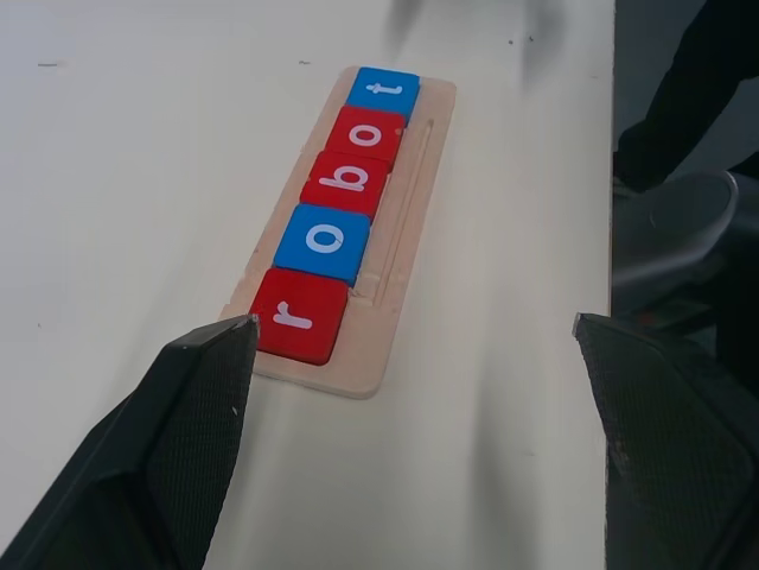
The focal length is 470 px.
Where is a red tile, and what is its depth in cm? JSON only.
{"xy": [346, 183], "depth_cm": 19.8}
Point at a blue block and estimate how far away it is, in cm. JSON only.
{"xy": [323, 242], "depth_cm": 18.1}
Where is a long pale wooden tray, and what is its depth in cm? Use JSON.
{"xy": [354, 371], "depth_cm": 16.0}
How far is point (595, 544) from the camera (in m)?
0.143
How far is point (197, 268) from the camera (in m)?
0.192
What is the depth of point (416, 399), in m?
0.165
